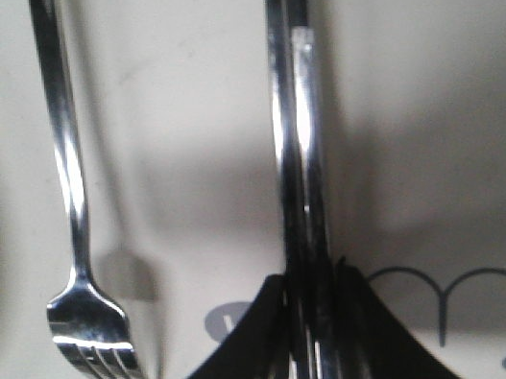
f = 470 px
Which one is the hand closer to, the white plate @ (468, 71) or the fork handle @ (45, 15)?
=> white plate
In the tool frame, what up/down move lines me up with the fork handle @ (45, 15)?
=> up: 67 mm
